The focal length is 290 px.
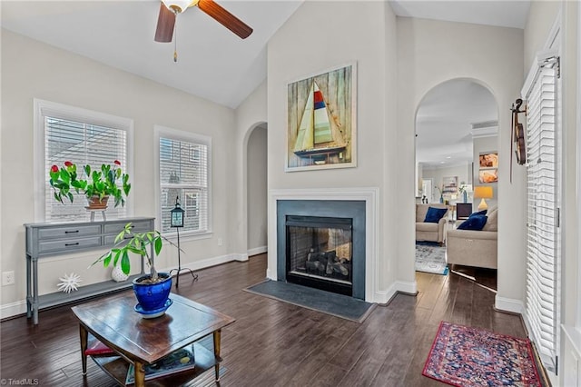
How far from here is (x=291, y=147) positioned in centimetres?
395

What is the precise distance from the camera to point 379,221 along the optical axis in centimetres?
328

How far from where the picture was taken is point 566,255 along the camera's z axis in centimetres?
147

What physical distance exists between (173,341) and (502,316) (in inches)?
122

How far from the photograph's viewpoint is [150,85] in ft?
13.8

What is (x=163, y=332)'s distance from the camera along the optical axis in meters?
1.69

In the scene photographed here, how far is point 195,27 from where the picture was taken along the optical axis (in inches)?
142

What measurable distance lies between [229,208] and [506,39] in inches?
179

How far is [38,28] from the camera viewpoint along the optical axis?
3020 mm

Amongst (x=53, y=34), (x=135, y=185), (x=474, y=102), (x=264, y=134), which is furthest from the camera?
(x=264, y=134)

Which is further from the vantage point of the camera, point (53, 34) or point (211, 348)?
point (53, 34)

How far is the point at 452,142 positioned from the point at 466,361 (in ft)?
26.4

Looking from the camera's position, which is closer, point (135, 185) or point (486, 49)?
point (486, 49)

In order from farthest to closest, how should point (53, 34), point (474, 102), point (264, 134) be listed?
1. point (264, 134)
2. point (474, 102)
3. point (53, 34)

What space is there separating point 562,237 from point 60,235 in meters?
4.10

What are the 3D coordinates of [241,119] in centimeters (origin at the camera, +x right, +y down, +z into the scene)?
(-91, -138, 541)

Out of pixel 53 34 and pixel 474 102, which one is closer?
pixel 53 34

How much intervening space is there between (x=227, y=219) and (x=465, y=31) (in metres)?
4.43

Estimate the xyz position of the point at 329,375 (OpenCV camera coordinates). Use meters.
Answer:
(0.27, 1.23, 1.96)

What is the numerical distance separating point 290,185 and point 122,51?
270 cm

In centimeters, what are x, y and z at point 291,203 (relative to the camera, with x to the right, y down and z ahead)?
(2, 13, 396)

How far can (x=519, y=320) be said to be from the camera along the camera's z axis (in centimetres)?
282

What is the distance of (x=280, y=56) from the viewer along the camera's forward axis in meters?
4.13
